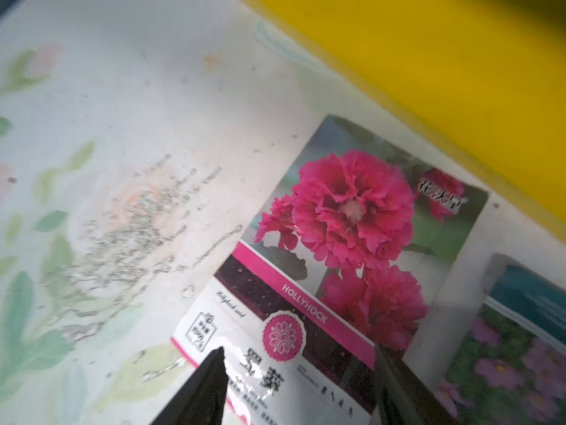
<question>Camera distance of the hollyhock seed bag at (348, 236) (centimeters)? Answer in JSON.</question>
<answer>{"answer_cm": 14.4}</answer>
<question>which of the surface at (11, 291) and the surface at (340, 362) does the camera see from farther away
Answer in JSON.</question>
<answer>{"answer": "surface at (11, 291)"}</answer>
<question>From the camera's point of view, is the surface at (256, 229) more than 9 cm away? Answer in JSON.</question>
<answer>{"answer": true}</answer>
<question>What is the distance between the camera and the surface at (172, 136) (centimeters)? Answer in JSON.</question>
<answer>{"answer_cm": 19.4}</answer>
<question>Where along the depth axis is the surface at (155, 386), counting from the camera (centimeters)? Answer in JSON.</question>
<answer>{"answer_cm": 13.9}</answer>
